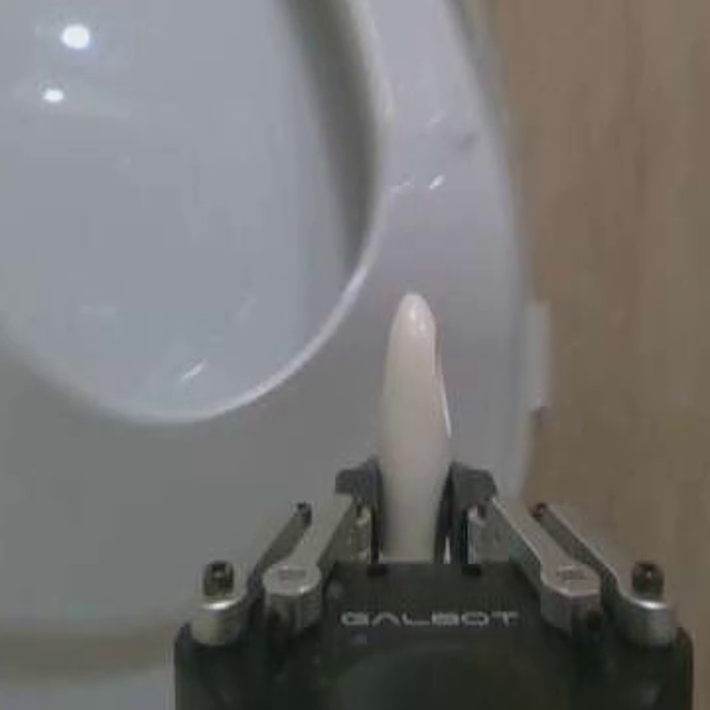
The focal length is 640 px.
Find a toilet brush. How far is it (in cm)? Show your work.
Position in the image: (415, 409)
Edge pixels: (383, 427), (450, 427)
Span in the image = 450 - 383 = 67 px
True span ~ 2.0 cm
Distance = focal length * true span / span in the image = 640 * 2.0 / 67 = 19.1 cm
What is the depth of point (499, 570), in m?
0.14
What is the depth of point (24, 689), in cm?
25.2
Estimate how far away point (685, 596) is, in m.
0.60
